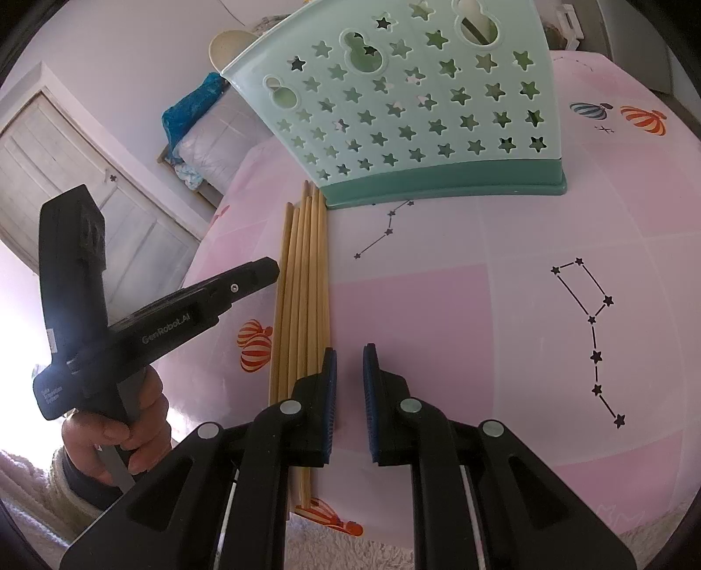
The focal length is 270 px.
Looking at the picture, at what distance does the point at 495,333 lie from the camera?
10.5cm

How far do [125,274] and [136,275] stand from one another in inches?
3.30

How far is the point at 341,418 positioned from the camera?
121 mm

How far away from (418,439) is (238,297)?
5.11 inches

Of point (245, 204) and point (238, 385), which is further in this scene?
point (245, 204)

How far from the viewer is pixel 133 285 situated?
4.328 ft

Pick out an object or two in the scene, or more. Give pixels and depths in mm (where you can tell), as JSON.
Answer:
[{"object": "white door", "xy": [65, 175]}, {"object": "fluffy rug", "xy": [350, 547]}, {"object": "chopsticks", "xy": [306, 285], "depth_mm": 172}, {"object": "holder", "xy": [416, 109], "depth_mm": 115}]

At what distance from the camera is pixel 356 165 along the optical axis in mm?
168

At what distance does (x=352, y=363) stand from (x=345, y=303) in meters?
0.038

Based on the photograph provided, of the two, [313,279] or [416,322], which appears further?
[313,279]

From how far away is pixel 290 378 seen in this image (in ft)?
0.461

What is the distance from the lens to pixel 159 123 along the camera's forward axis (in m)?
1.086

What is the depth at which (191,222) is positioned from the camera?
1506 millimetres

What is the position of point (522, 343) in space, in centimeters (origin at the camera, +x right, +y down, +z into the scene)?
(7.5, 2.3, 9.6)

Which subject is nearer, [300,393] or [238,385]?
[300,393]

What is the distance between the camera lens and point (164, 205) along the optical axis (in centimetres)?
136.8

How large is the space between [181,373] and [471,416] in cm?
24.2

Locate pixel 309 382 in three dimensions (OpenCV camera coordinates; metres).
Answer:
(-0.014, 0.034, 0.095)
